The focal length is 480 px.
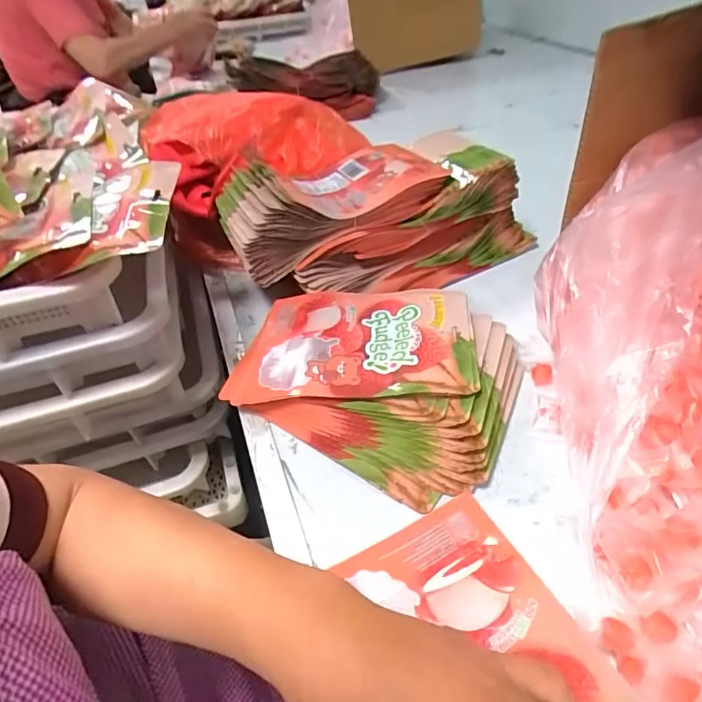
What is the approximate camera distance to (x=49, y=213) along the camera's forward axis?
438 millimetres

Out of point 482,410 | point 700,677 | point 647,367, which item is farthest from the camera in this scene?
point 482,410

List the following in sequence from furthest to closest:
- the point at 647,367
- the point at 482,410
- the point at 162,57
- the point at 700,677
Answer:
the point at 162,57, the point at 482,410, the point at 647,367, the point at 700,677

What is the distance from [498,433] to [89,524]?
0.318m

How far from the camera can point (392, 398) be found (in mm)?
429

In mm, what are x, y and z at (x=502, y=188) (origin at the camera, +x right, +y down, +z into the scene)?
(183, -197, 581)

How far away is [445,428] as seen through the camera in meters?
0.405

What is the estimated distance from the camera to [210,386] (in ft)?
1.859

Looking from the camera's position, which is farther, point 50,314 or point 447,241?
point 447,241

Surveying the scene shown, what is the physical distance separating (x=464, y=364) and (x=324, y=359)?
132 millimetres

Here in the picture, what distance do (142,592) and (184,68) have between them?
1.358m

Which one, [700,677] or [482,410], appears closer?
[700,677]

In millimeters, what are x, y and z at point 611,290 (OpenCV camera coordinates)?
(190, -44, 351)

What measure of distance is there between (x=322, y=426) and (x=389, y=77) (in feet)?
3.337

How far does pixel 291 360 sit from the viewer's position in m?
0.472

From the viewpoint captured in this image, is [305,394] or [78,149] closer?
[305,394]

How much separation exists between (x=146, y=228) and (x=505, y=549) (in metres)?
0.374

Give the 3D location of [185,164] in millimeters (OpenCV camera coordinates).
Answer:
(-217, -245, 632)

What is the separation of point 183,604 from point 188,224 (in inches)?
19.86

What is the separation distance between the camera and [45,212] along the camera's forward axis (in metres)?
0.438

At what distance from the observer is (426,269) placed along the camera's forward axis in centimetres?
59.2

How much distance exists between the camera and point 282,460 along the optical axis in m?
0.439

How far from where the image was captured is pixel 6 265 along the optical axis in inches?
15.87
